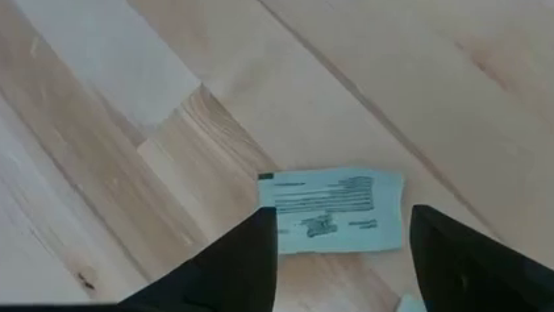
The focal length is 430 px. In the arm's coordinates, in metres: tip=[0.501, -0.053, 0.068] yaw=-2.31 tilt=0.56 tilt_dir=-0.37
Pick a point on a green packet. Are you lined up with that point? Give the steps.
Green packet: pixel (330, 211)
Going straight down, the gripper lands at: (371, 225)
Error right in the picture ≈ -0.017 m
Error up in the picture ≈ 0.005 m
Picture right, in the arm's axes = (cos(yaw), sin(yaw)) = (cos(-2.31), sin(-2.31)) = (-0.674, -0.739)
Picture up, in the arm's axes = (-sin(yaw), cos(yaw)) = (0.739, -0.674)
Move = error right · picture right + error up · picture up = -0.017 · (-0.674, -0.739) + 0.005 · (0.739, -0.674) = (0.015, 0.009) m
Goal = tip + move = (0.501, -0.053) + (0.015, 0.009) = (0.516, -0.044) m
Length of the move = √(0.015² + 0.009²) = 0.017 m
Lined up (within 0.02 m)? 0.017 < 0.02, so yes
